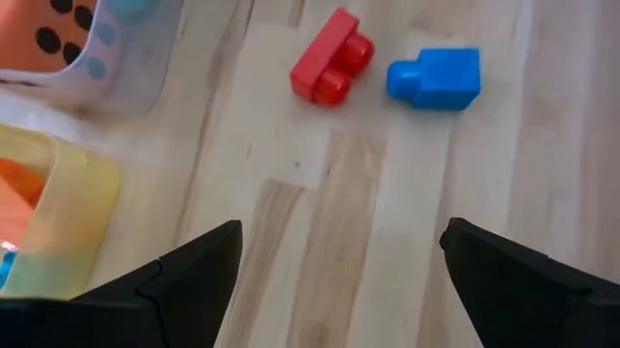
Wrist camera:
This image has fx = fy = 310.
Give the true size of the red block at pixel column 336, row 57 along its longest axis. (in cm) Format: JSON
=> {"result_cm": 6.1}
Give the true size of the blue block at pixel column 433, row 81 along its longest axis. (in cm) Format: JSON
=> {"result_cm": 6.0}
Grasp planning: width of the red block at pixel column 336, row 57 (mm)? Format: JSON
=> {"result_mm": 40}
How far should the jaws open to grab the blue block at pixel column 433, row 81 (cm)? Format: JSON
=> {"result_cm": 4.1}
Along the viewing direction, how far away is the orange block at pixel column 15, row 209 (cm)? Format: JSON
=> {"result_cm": 22.2}
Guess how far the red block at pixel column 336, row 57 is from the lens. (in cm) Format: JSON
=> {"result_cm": 22.3}
